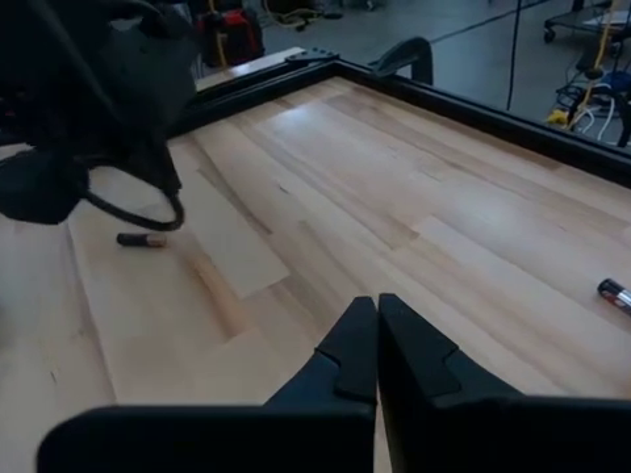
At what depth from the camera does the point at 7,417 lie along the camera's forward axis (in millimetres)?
252

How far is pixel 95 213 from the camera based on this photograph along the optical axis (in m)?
0.42

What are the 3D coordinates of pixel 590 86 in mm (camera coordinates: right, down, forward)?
(1182, -646, 1792)

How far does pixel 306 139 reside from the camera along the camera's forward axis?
46.9cm

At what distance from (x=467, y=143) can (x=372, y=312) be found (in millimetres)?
367

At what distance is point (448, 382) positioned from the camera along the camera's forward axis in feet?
0.20

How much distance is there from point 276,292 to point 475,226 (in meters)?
0.16

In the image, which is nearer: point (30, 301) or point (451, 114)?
point (30, 301)

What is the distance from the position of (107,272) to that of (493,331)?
28.9cm

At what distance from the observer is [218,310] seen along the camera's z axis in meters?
0.29

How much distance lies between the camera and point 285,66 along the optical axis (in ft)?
2.04

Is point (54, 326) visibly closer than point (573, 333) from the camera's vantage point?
No

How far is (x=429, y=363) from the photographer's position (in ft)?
0.22

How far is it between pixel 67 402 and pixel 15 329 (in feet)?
0.31

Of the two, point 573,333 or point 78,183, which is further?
point 78,183

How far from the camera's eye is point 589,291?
25.8 cm

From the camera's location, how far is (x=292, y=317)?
27.9 centimetres

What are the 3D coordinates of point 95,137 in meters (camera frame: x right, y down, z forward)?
(-0.134, -0.060, 0.262)

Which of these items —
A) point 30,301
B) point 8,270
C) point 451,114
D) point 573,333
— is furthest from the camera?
point 451,114

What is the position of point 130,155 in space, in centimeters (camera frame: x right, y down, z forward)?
(-12.5, -5.5, 29.1)

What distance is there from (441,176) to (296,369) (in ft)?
0.72

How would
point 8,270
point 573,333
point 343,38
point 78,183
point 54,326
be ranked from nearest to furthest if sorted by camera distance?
point 573,333 → point 78,183 → point 54,326 → point 8,270 → point 343,38

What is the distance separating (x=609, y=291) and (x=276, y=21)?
4713 millimetres
